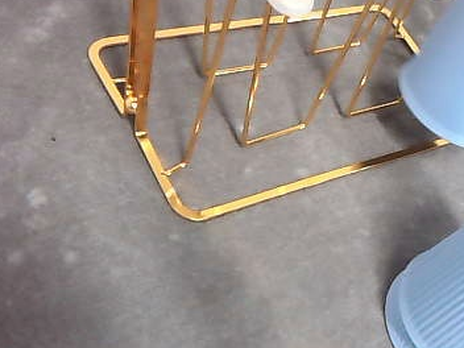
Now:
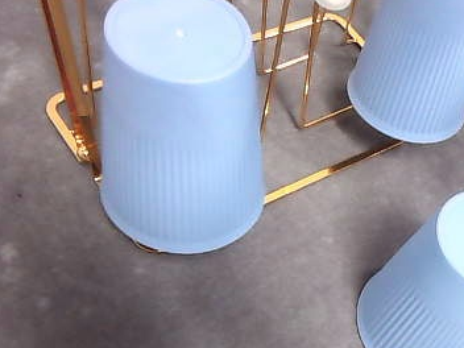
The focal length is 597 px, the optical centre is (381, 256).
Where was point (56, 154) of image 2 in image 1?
[95, 102]
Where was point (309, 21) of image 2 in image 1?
[359, 9]
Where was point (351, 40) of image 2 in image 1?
[399, 36]
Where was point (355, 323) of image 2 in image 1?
[384, 321]
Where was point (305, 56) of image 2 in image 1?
[353, 44]
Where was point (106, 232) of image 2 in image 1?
[142, 192]
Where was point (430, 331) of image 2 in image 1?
out of view
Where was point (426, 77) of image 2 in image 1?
out of view
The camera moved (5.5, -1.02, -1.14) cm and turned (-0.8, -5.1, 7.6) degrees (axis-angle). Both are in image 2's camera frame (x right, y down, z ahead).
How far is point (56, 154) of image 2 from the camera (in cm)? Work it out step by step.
Match in image 1: (95, 102)
Lens distortion: small
Without the rotation = (95, 102) rotated by (0.8, 5.1, -7.6) degrees = (139, 134)
Parallax in x = 139 - 56 = 83 px
Pixels from centre = 139 - 381 = -242 px
Depth = (focal length · move right - pixels from centre · move ahead) / parallax = (597 · 5.5 - (-242) · (-1.14)) / 83 = (3283.5 - 275.88) / 83 = 3007.62 / 83 = 36.2 cm
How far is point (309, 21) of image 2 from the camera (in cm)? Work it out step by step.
Match in image 1: (359, 9)
Lens distortion: small
Without the rotation = (359, 9) rotated by (0.8, 5.1, -7.6) degrees = (379, 1)
Parallax in x = 379 - 309 = 70 px
Pixels from centre = 379 - 381 = -2 px
Depth = (focal length · move right - pixels from centre · move ahead) / parallax = (597 · 5.5 - (-2) · (-1.14)) / 70 = (3283.5 - 2.28) / 70 = 3281.22 / 70 = 46.9 cm
